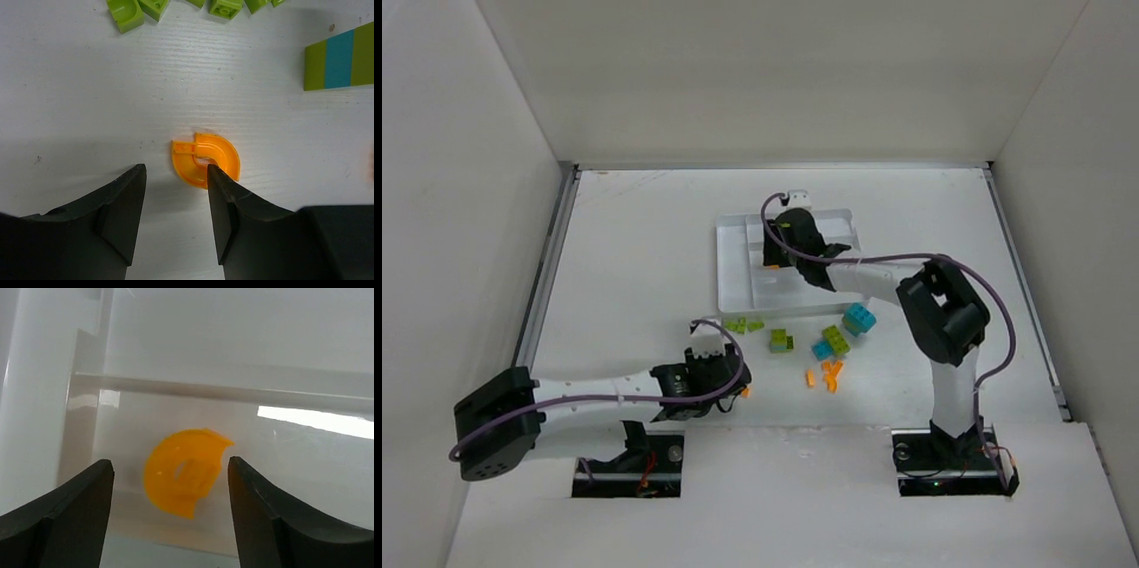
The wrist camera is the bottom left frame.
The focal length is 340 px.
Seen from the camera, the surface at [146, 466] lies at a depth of 19.2 centimeters.
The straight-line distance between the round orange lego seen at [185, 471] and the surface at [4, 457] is 12.2 centimeters.
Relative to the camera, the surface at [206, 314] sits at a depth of 19.9 centimeters.
